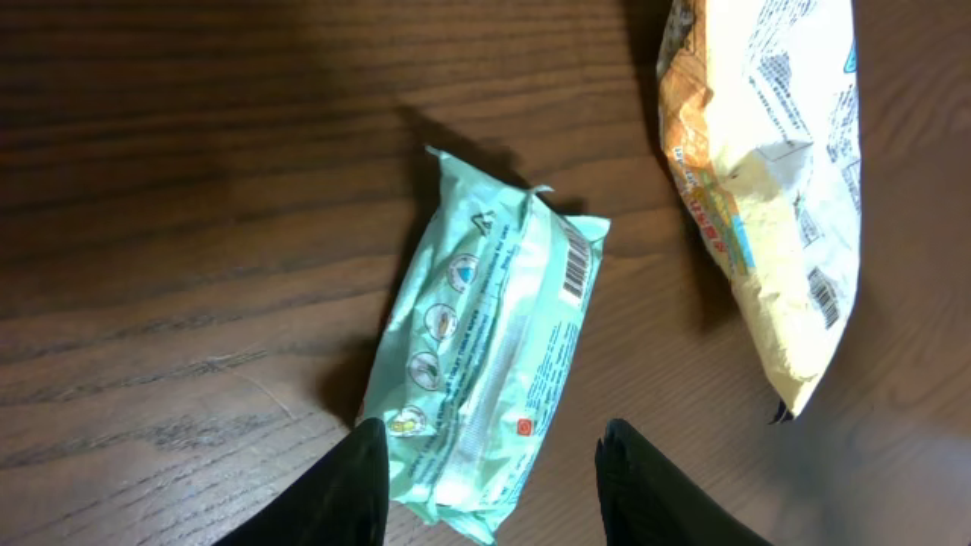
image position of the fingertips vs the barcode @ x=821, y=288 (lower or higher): lower
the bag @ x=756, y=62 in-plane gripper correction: 0.101 meters to the right and 0.063 meters up
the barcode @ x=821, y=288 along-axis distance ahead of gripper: 0.119 meters
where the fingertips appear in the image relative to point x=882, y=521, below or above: above
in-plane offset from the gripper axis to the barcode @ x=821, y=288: 0.146 meters to the right and 0.028 meters down
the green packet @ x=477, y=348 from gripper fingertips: 0.059 meters
